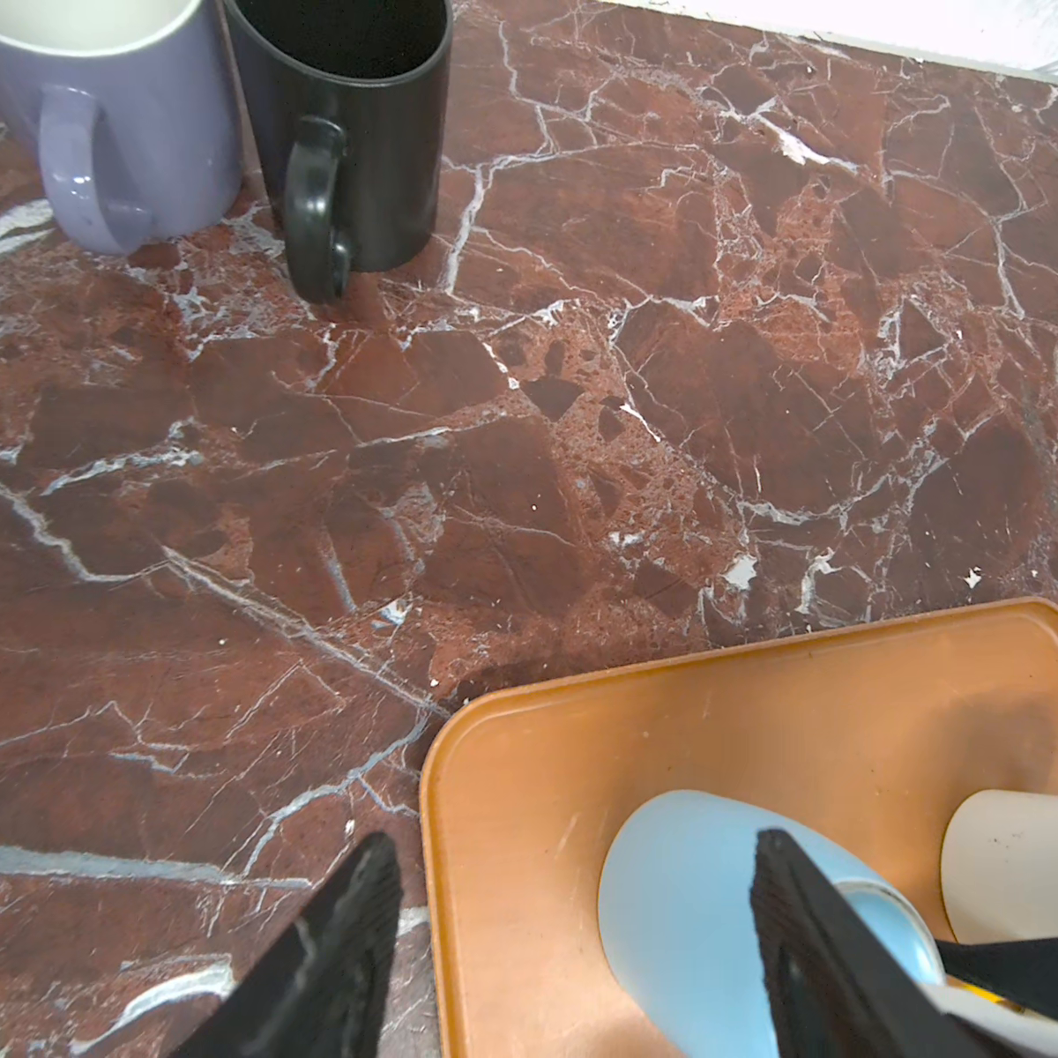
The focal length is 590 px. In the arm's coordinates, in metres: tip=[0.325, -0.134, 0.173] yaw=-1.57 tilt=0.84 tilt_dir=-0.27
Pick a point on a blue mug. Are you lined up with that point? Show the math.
Blue mug: at (678, 915)
Going straight down, the gripper lands at: (459, 798)
Offset right in the picture: about 0.065 m
Offset up in the picture: about -0.030 m
Picture right, in the arm's axes = (cos(yaw), sin(yaw)) = (cos(-1.57), sin(-1.57)) = (0.001, -1.000)
Picture up, in the arm's axes = (-sin(yaw), cos(yaw)) = (1.000, 0.001)
Move = offset right * picture right + offset up * picture up = 0.065 * (0.001, -1.000) + (-0.030) * (1.000, 0.001) = (-0.030, -0.065) m
Target = tip + move = (0.325, -0.134) + (-0.030, -0.065) = (0.295, -0.199) m
Length of the move = sqrt((-0.030)^2 + (-0.065)^2) = 0.072 m
Lined up (within 0.02 m)? 0.072 >= 0.02, so no
